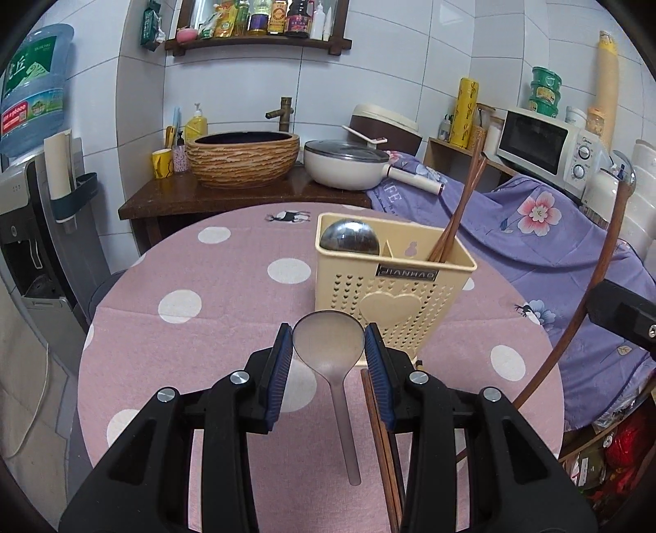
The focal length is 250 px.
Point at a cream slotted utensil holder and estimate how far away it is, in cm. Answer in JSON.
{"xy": [399, 291], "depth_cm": 20.7}
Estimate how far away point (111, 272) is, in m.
0.711
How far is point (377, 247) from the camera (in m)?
0.193
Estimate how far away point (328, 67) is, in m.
0.834
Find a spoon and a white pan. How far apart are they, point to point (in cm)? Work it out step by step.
Spoon: at (347, 234), depth ~ 19.0 cm
White pan: at (345, 165), depth ~ 68.4 cm
Offset across the image ~ 26.3 cm
Depth offset = 68.4 - 19.0 = 49.4 cm
Distance = sqrt(offset across the image**2 + depth offset**2) = sqrt(26.3**2 + 49.4**2) = 56.0 cm
